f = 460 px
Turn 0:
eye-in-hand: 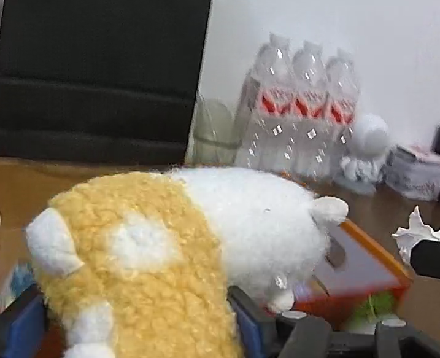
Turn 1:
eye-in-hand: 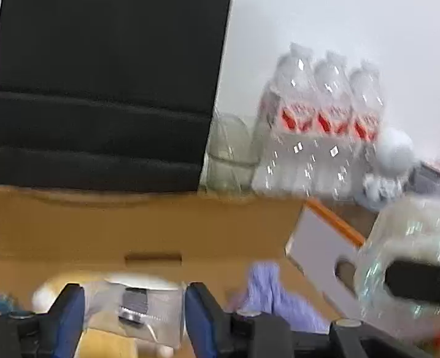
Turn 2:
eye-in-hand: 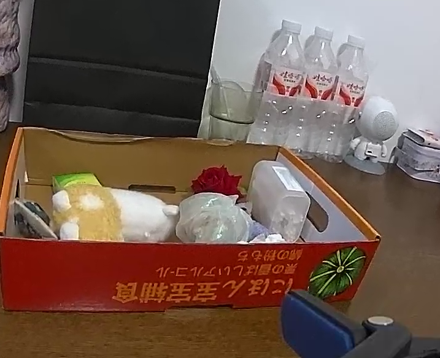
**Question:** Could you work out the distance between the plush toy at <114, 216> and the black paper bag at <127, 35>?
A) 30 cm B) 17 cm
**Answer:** A) 30 cm

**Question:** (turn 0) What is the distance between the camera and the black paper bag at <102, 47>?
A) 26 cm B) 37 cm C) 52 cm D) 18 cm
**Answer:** C) 52 cm

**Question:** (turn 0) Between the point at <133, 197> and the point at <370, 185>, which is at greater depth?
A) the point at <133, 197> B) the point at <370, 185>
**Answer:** B) the point at <370, 185>

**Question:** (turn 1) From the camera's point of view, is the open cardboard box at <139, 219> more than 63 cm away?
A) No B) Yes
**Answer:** A) No

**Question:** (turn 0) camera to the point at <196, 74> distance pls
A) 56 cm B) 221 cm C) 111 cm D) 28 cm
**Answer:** A) 56 cm

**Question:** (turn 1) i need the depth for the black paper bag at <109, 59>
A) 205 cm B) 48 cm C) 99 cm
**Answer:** B) 48 cm

